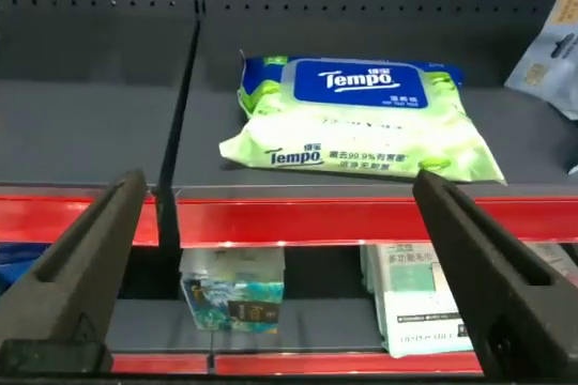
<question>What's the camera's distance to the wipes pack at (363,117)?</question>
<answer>Approximately 24.6 centimeters.</answer>
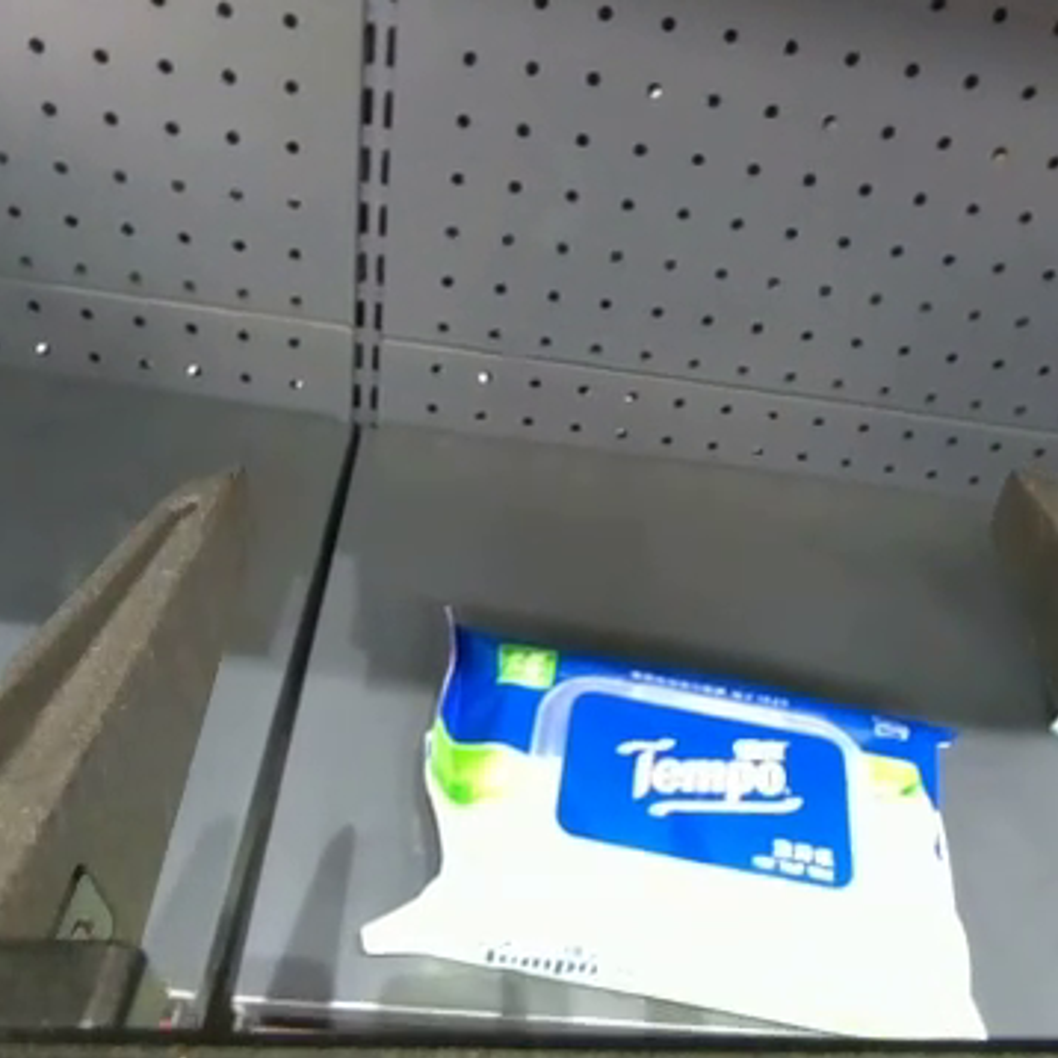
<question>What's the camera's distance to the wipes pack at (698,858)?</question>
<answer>Approximately 29.9 centimeters.</answer>
